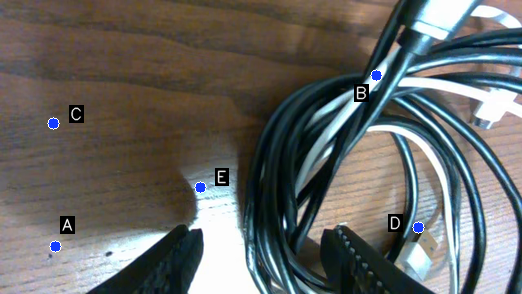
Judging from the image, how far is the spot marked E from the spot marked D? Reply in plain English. 12.4 centimetres or so.
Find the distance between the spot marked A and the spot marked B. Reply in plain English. The distance is about 11.8 centimetres.
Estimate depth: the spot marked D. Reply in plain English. I'd estimate 14.8 centimetres.
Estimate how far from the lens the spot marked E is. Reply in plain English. 10.1 centimetres.
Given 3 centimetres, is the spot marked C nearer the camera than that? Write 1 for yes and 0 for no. 0
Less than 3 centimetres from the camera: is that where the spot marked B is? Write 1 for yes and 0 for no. 0
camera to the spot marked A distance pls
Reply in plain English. It's 9.0 centimetres away.
